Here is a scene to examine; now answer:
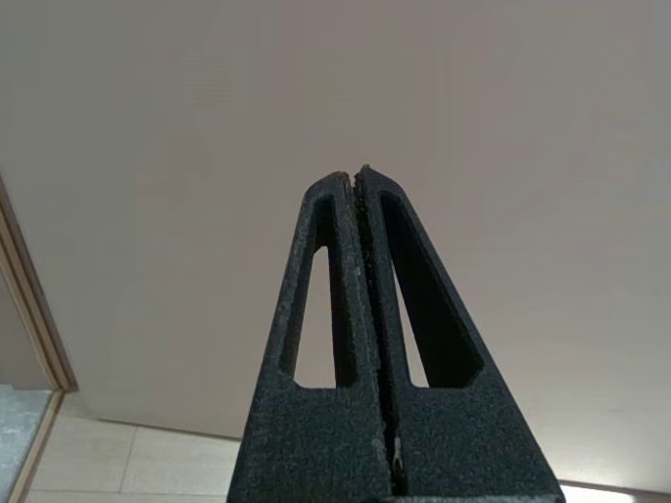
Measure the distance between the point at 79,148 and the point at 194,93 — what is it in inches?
5.98

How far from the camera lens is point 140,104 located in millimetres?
609

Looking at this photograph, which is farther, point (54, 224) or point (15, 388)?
point (15, 388)

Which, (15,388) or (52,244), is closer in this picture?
(52,244)

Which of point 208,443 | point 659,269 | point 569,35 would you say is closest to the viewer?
point 569,35

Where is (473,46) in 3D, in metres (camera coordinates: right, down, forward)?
(0.115, -0.172, 0.536)

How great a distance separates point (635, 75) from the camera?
0.537m

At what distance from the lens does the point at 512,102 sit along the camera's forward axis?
1.849 ft

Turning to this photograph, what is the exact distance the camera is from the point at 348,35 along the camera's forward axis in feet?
1.781

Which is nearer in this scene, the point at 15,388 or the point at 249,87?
the point at 249,87

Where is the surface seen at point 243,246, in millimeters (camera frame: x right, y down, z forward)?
(-104, -6, 709)

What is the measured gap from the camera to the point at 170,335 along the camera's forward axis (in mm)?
822

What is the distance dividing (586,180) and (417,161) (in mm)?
155

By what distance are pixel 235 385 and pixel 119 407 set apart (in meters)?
0.206

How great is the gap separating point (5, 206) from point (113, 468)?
1.349 feet

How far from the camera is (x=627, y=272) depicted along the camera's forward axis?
0.664 metres

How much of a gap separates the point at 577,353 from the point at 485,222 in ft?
0.701

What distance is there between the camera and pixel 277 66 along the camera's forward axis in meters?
0.568

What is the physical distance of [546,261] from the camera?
670 millimetres

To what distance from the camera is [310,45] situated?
552mm

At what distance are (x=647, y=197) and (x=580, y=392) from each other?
283 mm

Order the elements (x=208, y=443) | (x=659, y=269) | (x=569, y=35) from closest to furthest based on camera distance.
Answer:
(x=569, y=35), (x=659, y=269), (x=208, y=443)

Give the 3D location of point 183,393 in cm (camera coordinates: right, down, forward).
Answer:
(-21.6, 20.0, 89.8)
